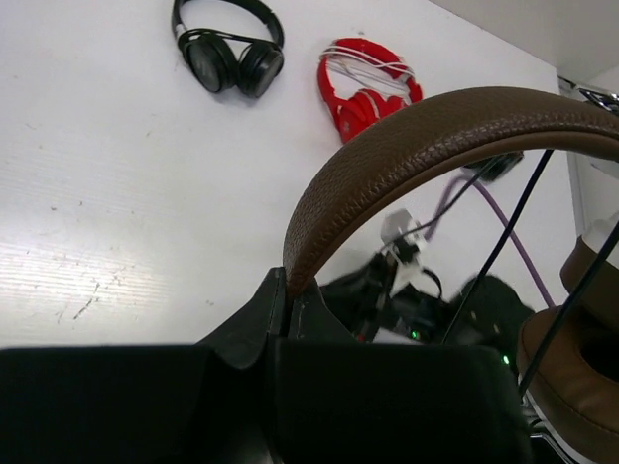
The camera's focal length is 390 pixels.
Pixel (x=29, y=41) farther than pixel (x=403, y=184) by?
Approx. 32.3 centimetres
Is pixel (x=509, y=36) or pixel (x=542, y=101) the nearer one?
Pixel (x=542, y=101)
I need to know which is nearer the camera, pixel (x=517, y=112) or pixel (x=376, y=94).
Pixel (x=517, y=112)
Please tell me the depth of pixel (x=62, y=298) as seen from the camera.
Approx. 38.2 centimetres
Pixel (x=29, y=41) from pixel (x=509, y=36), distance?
Approx. 83.9 centimetres
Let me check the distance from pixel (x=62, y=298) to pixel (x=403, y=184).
Approx. 39.7 centimetres
